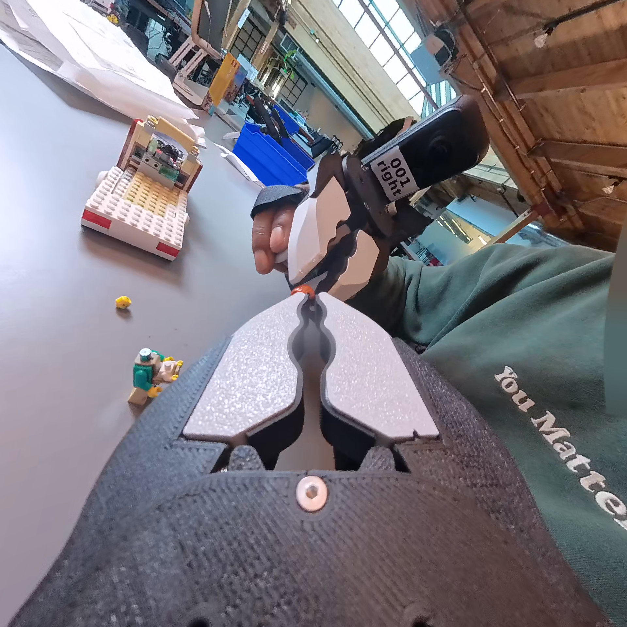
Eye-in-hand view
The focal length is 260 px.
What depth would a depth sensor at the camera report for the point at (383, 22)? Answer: 4.717 m
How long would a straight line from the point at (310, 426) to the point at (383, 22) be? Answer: 7.072 m
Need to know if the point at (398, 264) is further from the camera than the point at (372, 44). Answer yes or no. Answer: no
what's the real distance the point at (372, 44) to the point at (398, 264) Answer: 6.887 m
